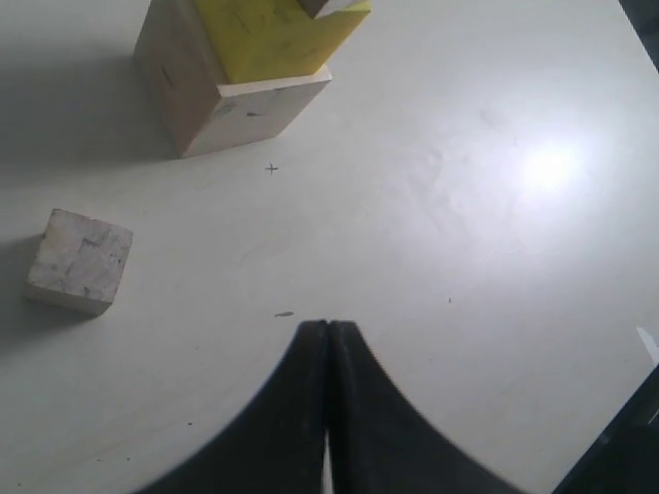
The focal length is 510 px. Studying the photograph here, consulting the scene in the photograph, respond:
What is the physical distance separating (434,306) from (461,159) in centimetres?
15.3

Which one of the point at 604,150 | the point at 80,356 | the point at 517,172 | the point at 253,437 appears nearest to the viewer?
the point at 253,437

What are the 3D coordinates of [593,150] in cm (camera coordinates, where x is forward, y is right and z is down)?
(60.4, 31.4, -8.6)

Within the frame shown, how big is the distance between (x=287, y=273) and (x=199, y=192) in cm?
7.9

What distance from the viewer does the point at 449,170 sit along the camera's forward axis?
463mm

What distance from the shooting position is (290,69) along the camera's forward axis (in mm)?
288

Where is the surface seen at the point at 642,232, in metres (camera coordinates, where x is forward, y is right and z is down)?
(0.599, 0.368, 0.010)

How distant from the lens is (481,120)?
0.51 metres

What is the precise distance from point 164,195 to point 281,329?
0.373ft

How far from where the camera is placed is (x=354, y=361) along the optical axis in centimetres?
9.5

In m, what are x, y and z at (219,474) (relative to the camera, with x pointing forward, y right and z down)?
(0.061, -0.013, 0.030)

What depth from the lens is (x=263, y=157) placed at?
364 millimetres

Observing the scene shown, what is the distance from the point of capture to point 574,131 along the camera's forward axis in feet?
1.95

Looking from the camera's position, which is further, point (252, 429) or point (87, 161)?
point (87, 161)

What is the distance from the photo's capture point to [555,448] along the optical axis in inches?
16.49

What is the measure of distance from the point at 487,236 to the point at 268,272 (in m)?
0.22

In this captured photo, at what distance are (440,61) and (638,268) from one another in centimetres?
32.1

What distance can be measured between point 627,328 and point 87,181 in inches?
20.31

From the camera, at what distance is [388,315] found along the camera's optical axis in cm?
37.7

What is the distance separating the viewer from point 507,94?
550 millimetres

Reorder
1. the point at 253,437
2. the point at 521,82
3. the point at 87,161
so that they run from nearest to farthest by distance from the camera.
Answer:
the point at 253,437, the point at 87,161, the point at 521,82

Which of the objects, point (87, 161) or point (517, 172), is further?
point (517, 172)

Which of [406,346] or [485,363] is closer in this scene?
[406,346]
